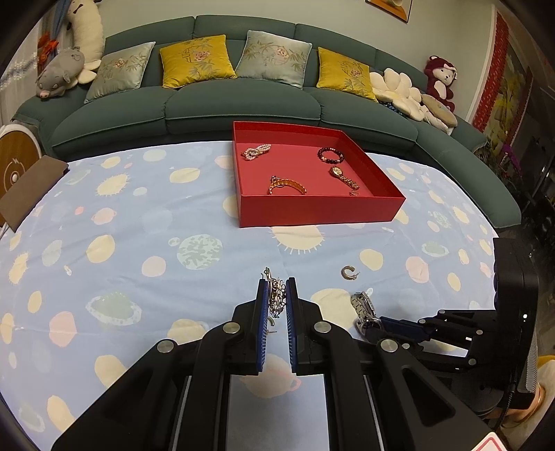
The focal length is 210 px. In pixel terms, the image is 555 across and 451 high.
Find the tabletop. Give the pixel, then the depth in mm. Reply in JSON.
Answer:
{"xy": [121, 226], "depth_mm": 227}

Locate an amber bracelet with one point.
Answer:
(284, 182)

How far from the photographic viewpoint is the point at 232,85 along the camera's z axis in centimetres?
85.6

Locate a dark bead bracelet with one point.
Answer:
(330, 155)

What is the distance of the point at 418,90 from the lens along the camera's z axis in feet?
4.259

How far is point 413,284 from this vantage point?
0.237 m

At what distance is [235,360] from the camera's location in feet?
0.219

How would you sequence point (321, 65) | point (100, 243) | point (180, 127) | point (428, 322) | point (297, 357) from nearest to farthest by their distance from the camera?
point (297, 357) → point (428, 322) → point (100, 243) → point (180, 127) → point (321, 65)

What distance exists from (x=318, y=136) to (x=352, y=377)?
45.9cm

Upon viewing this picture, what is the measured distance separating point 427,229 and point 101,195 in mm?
561

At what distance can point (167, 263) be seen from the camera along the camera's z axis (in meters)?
0.207

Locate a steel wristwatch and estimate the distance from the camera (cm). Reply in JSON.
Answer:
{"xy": [363, 305], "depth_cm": 20.4}

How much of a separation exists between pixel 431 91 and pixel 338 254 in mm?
2278

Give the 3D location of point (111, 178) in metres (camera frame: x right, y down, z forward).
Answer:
(-0.298, -0.097, 0.288)

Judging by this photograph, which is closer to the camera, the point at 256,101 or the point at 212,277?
the point at 212,277

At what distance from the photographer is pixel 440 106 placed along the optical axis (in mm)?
1206

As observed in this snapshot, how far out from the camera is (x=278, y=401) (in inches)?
5.38

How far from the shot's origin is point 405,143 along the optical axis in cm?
104.2

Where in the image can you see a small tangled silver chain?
[276,295]

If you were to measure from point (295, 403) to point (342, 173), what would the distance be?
359 mm

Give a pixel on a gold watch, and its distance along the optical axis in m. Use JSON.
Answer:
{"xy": [339, 175], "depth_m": 0.368}

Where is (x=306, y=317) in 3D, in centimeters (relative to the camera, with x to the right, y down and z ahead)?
(1.2, 3.6, 8.7)

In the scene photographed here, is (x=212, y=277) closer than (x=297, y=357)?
No
